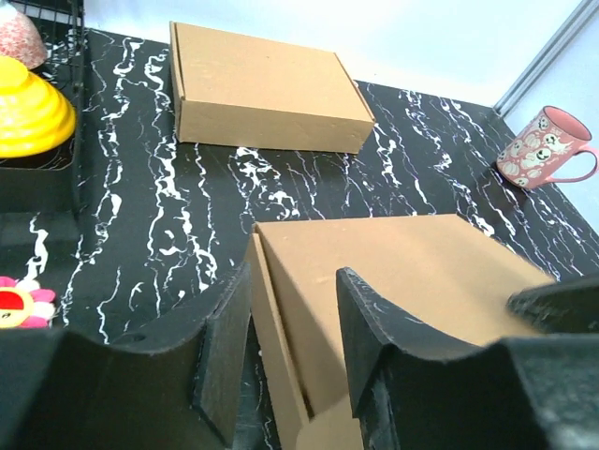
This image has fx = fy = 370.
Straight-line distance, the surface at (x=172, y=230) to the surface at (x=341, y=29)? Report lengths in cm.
about 49.9 centimeters
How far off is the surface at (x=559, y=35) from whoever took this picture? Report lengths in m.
about 0.749 meters
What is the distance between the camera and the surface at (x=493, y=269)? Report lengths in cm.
about 32.6 centimeters
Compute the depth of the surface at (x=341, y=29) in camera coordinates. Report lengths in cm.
about 65.1 centimeters
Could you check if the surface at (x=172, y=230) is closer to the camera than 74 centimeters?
yes
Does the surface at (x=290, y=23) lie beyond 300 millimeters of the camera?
yes
